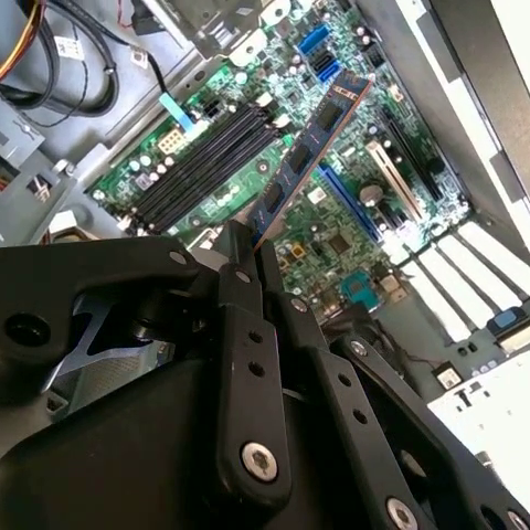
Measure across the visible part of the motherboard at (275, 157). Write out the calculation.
Real span ~ 25.5 cm
Edge pixels: (205, 82), (403, 294)
Apparent span = sqrt((403 - 205)**2 + (294 - 82)**2) = 290 px
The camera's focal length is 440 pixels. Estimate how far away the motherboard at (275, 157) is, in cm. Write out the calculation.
Depth = focal length * real span / apparent span = 440 * 25.5 / 290 = 38.7 cm
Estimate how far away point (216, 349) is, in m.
0.087
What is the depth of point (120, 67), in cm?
32.9
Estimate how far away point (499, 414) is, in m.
0.568
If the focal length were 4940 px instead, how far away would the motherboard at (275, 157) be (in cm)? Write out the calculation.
Depth = focal length * real span / apparent span = 4940 * 25.5 / 290 = 434.4 cm
